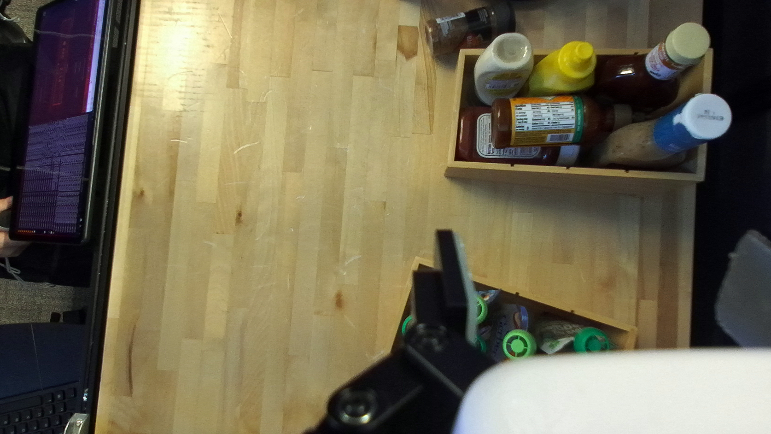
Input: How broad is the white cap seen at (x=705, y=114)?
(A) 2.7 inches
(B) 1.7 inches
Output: B
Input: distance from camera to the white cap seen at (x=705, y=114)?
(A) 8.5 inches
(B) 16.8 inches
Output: B
